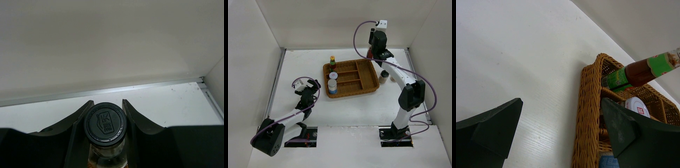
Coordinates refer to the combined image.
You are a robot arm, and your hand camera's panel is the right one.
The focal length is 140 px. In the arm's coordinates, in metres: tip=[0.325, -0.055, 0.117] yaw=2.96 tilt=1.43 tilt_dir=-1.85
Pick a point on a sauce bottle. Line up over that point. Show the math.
Sauce bottle: at (638, 71)
Where the gripper would land: (526, 121)
Error right in the image ≈ 0.166 m
Error up in the image ≈ 0.097 m
Image right, in the arm's axes = (cos(yaw), sin(yaw)) = (cos(2.96), sin(2.96)) = (-0.984, 0.181)
Image up, in the arm's axes = (-sin(yaw), cos(yaw)) = (-0.181, -0.984)
Move = error right * image right + error up * image up = 0.166 * (-0.984, 0.181) + 0.097 * (-0.181, -0.984) = (-0.181, -0.065) m
Target = tip + move = (0.325, -0.055) + (-0.181, -0.065) = (0.144, -0.120) m
Length of the move = sqrt((-0.181)^2 + (-0.065)^2) = 0.192 m
Lined up before moving (within 0.02 m)? 0.192 >= 0.02, so no
